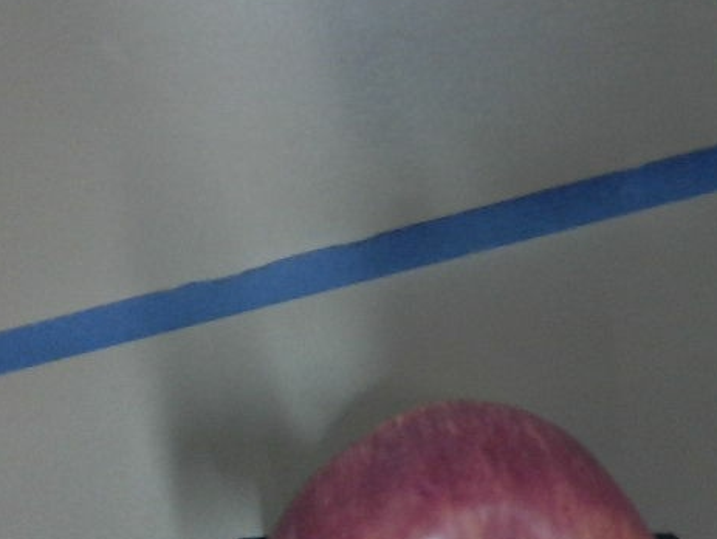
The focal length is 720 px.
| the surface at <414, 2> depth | 170 mm |
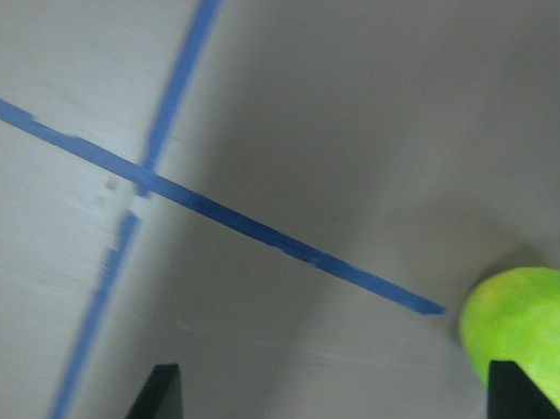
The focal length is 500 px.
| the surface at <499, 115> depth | 267 mm |
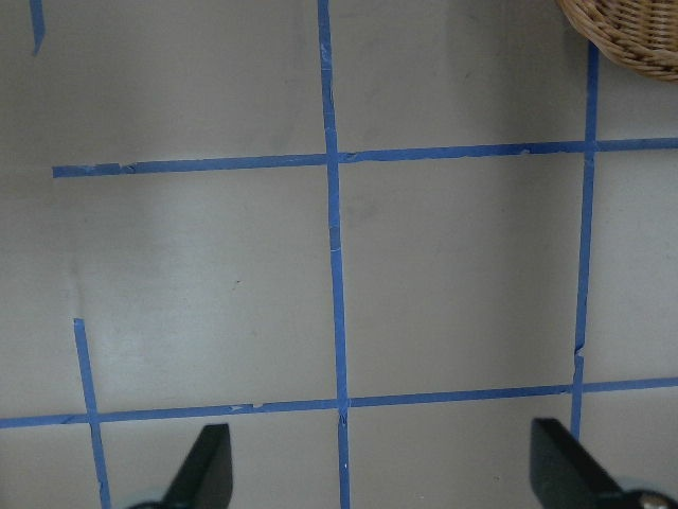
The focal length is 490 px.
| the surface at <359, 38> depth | 425 mm |
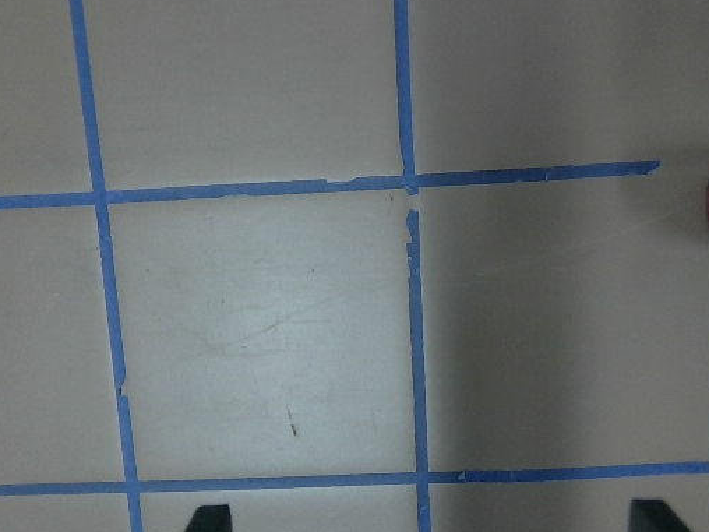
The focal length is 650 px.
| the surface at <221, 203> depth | 501 mm |
